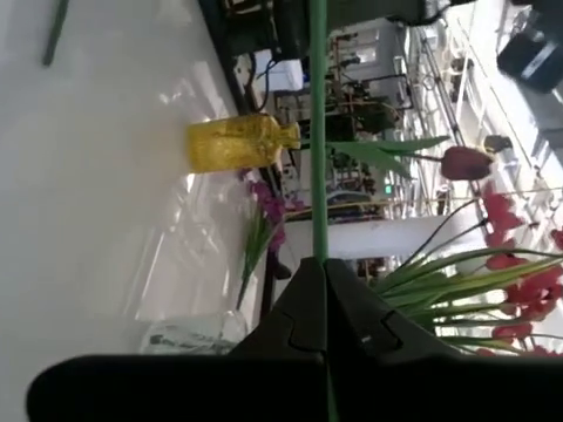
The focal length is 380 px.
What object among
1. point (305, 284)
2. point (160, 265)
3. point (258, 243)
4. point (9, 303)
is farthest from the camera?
point (258, 243)

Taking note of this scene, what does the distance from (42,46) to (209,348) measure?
259mm

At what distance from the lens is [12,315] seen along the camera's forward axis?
0.693 feet

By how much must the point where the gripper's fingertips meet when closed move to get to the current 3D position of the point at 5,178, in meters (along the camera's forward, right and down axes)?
(0.107, -0.169, -0.037)

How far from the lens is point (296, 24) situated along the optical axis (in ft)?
1.76

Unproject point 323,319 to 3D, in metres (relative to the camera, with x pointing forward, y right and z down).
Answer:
(0.070, 0.008, 0.020)

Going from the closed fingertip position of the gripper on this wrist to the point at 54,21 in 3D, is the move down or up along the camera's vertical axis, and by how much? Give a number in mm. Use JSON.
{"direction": "up", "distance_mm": 149}

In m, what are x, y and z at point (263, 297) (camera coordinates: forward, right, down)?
(0.709, -0.034, 0.161)

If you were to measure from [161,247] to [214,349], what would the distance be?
0.12m

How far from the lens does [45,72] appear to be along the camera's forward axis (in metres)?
0.25

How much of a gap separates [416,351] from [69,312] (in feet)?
0.84

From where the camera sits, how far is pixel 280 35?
0.56 meters

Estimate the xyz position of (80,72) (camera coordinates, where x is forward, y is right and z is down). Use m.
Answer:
(0.284, -0.150, -0.104)

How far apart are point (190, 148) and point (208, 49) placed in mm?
180

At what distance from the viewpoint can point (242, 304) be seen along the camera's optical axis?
0.59 meters

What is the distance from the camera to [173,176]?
416 mm

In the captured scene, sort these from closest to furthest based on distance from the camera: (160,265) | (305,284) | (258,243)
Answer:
(305,284), (160,265), (258,243)

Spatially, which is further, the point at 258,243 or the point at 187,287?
the point at 258,243

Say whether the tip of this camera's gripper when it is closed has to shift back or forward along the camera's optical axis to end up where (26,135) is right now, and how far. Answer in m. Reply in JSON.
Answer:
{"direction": "forward", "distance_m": 0.124}

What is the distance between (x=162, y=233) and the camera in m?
0.38

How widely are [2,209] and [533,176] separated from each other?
4.21 metres

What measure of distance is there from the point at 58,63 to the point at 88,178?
81 mm

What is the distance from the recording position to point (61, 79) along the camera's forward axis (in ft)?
0.87

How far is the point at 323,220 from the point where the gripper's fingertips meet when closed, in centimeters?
1.8

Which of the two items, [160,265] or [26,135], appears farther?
[160,265]

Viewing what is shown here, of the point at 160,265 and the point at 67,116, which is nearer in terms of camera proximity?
the point at 67,116

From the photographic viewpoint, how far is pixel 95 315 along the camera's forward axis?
277 mm
